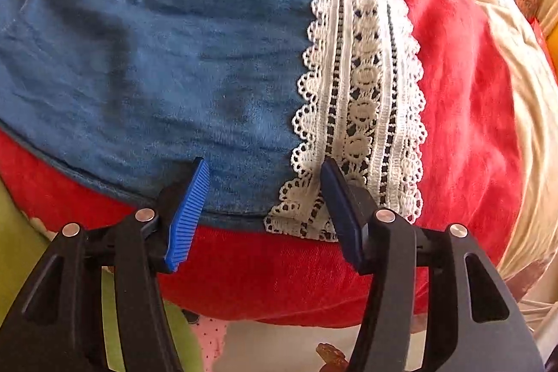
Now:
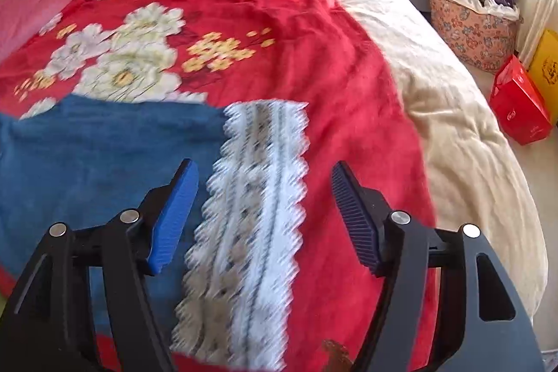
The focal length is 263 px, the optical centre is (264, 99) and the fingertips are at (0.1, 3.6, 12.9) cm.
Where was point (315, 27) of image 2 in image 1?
out of view
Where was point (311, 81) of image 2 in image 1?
out of view
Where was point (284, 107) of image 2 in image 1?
out of view
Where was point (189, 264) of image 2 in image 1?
[304, 95]
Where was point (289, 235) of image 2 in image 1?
[411, 59]
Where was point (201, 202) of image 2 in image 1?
[305, 24]
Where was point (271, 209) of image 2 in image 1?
[388, 33]
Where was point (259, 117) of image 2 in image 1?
out of view
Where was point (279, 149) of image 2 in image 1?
out of view
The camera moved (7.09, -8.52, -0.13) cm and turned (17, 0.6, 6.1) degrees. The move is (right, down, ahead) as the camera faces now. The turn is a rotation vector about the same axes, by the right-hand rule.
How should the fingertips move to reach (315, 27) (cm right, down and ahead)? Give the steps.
Same point in image 1: out of view, so can't triangulate
Depth: about 33.7 cm
Right of the camera: about 6.7 cm
Down from the camera: about -9.6 cm
Offset = (right, down, depth) - fingertips = (6.7, -9.6, 33.7) - (0.1, 3.6, 12.9) = (6.6, -13.2, 20.8) cm
Between the fingers? no
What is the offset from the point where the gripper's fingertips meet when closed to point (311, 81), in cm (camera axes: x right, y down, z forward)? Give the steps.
Same point in image 1: out of view, so can't triangulate
Depth: about 25.4 cm
Right of the camera = (x - centre x) * depth / focal length = (311 - 264) * 25.4 / 263 = 4.5 cm
Down from the camera = (y - centre y) * depth / focal length = (81 - 99) * 25.4 / 263 = -1.7 cm
Offset = (right, down, depth) - fingertips = (4.5, -1.7, 25.4) - (0.1, 3.6, 12.9) = (4.4, -5.3, 12.5) cm
Between the fingers? no
